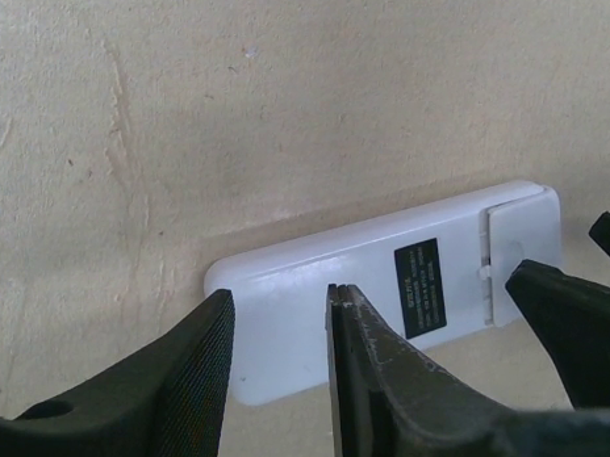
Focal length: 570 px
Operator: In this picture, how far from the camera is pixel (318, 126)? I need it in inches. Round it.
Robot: 8 in
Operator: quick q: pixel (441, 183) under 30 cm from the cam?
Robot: yes
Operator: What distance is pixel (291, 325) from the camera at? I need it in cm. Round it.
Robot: 19 cm
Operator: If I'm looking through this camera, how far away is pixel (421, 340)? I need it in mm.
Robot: 211 mm
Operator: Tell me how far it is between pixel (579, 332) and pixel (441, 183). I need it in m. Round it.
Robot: 0.08 m
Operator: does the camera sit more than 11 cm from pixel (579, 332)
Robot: yes
